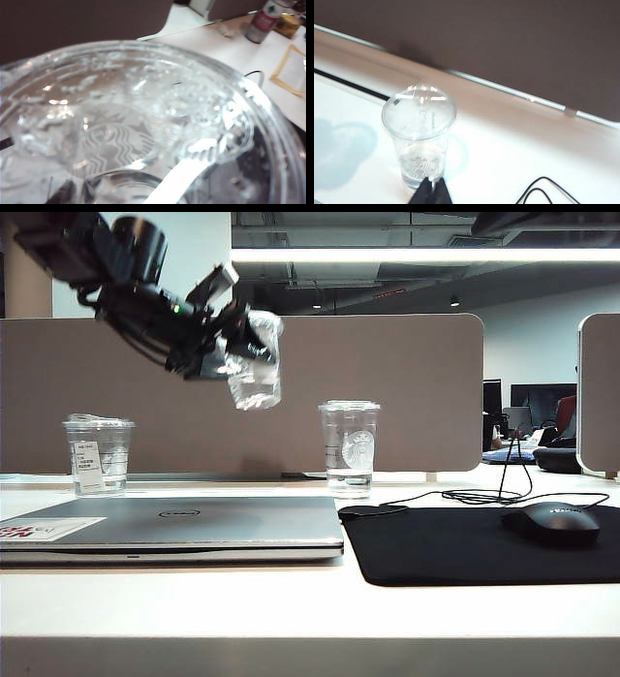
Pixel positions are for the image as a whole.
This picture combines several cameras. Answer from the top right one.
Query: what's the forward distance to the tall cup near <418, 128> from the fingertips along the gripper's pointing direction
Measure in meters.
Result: around 0.212 meters
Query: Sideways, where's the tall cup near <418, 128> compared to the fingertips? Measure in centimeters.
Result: left 5.0 centimeters
